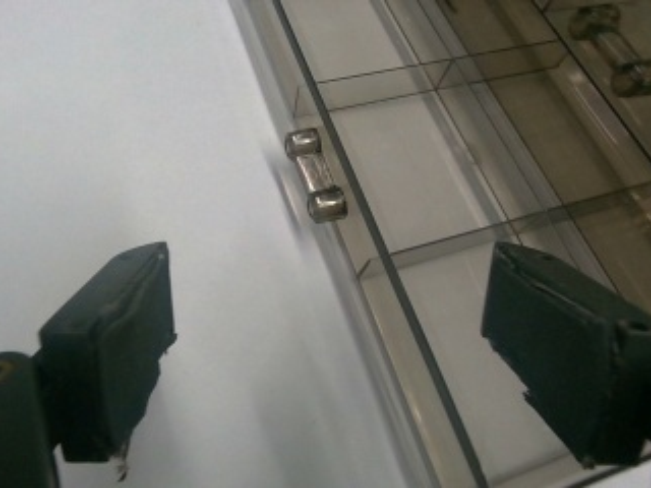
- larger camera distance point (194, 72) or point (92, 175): Point (194, 72)
